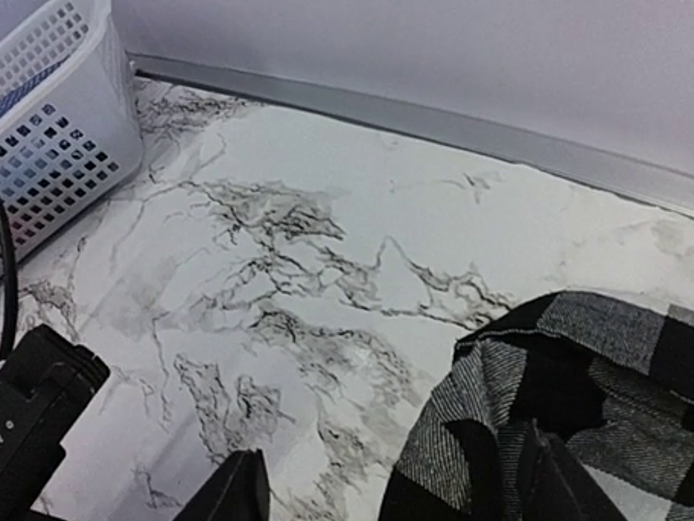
If only the left half of the picture were kept, would the part of the black-and-white checked cloth shirt at (603, 434) be cropped out?
Answer: yes
Say someone nudges the white plastic basket at (64, 145) straight toward the middle of the picture. Would it slide right or left?
Answer: right
